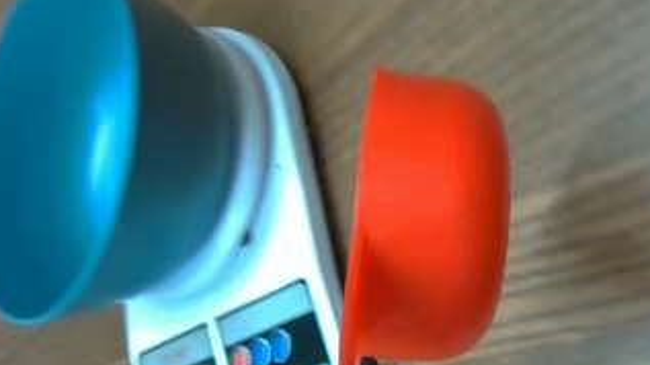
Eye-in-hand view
Is the surface at x=251, y=267 nearer than 600 millimeters to the camera or not? Format: JSON
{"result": true}
Is the surface at x=165, y=89 nearer than 120 millimeters to the camera or not? Format: JSON
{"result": false}
Is the surface at x=142, y=288 nearer than 140 millimeters to the camera or not? Format: JSON
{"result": false}
Is the surface at x=105, y=105 nearer than 300 millimeters to the camera or not? Format: JSON
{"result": false}
Is the surface at x=632, y=228 nearer than 400 millimeters to the camera or not? Format: JSON
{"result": true}
Is the surface at x=331, y=62 nearer than 750 millimeters to the camera or not? Format: JSON
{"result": true}
Could you check if the surface at x=314, y=62 is closer to the camera than 800 millimeters? Format: JSON
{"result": true}
